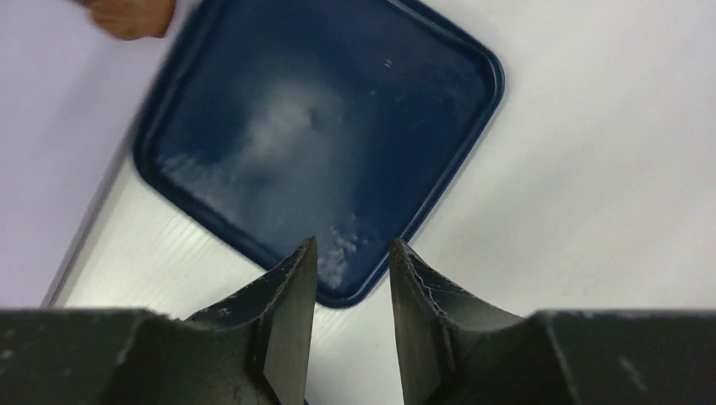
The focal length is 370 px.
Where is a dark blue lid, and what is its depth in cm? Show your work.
Location: (324, 99)
Edge pixels: (183, 29), (436, 198)
Span in pixels = √((436 - 183)² + (198 - 29)²) = 304 px
True span ≈ 19.5 cm
Distance from the camera = focal length · true span / span in pixels = 370 · 19.5 / 304 = 23.7 cm
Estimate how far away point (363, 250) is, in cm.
23.8
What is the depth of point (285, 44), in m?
0.23
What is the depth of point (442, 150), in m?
0.22
